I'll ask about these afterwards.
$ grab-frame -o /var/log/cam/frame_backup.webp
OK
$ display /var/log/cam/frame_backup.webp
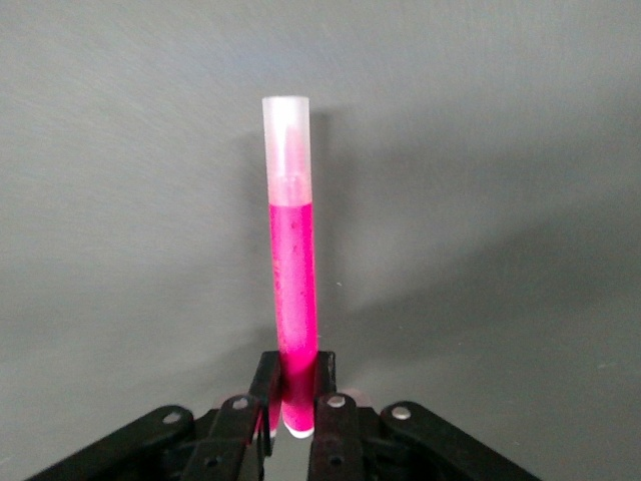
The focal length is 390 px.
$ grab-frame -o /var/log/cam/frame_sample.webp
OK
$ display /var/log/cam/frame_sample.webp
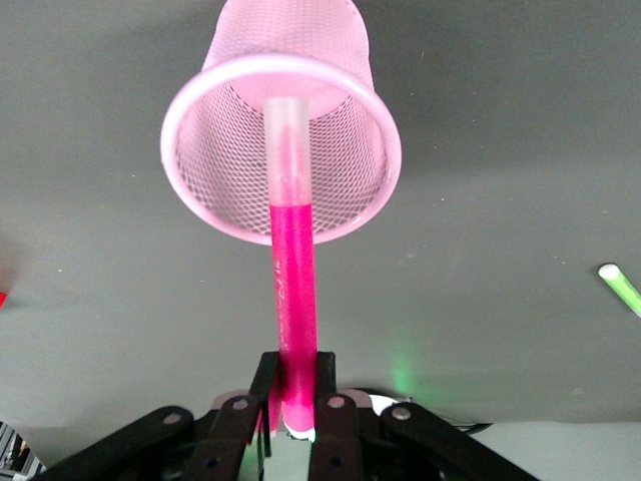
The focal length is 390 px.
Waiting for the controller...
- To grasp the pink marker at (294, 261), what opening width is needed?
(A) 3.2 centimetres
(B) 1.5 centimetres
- B
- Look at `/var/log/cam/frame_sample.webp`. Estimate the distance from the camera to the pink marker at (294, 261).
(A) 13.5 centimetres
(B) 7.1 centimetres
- A
